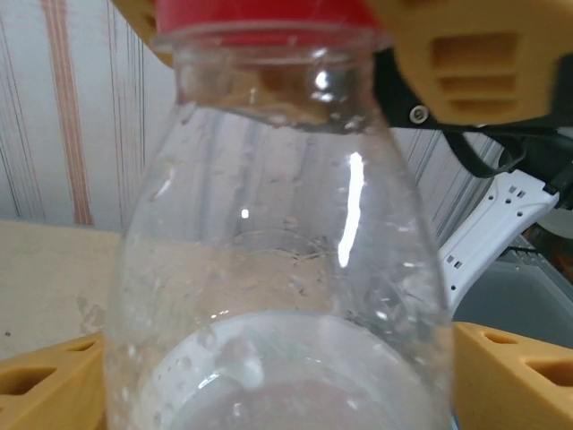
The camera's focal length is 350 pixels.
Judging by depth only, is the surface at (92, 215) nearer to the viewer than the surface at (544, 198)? no
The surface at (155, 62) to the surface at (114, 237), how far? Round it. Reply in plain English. ~30 cm
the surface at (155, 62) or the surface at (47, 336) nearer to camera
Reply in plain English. The surface at (47, 336) is the nearer one.
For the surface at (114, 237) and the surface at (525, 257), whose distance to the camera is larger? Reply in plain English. The surface at (525, 257) is farther.
